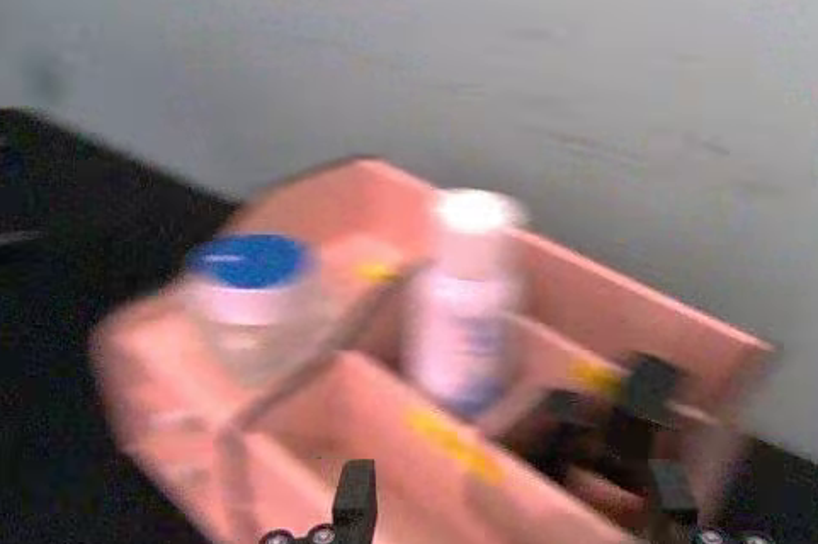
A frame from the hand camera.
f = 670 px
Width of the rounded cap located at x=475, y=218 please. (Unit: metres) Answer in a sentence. To grasp the rounded cap located at x=475, y=218, the gripper must open about 0.03 meters.
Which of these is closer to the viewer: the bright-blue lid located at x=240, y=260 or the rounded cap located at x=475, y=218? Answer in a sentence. Weighing the bright-blue lid located at x=240, y=260 against the rounded cap located at x=475, y=218 for camera distance, the nearer is the rounded cap.
